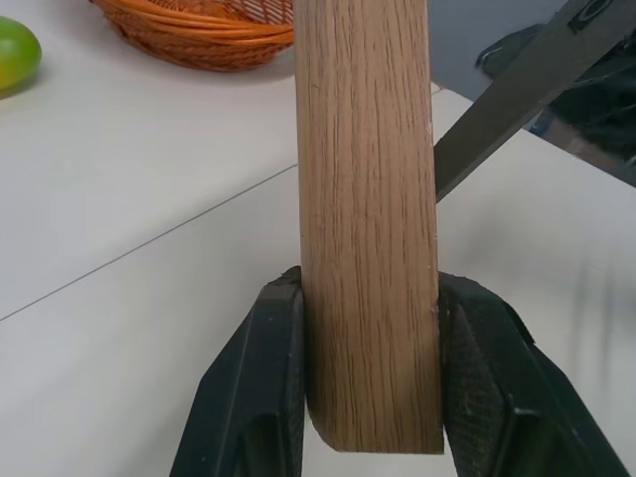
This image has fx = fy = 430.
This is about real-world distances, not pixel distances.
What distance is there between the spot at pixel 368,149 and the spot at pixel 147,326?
Going straight from the spot at pixel 368,149 to the spot at pixel 147,326 covers 17.9 centimetres.
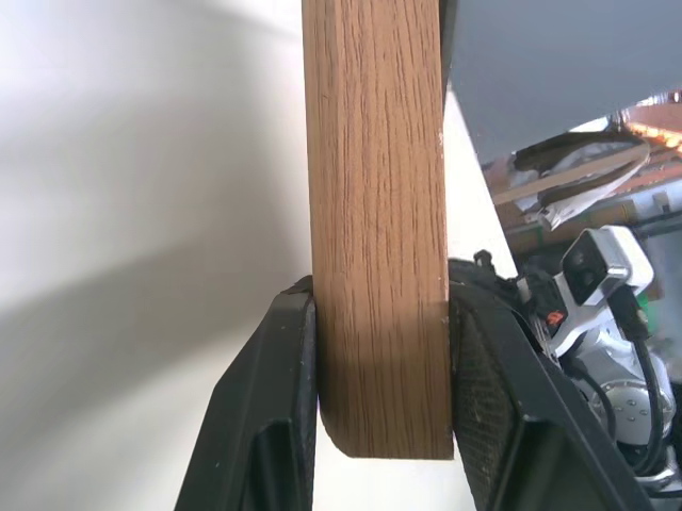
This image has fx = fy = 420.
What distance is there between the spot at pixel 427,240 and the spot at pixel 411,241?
Going straight from the spot at pixel 427,240 to the spot at pixel 411,241 covers 0.3 centimetres.
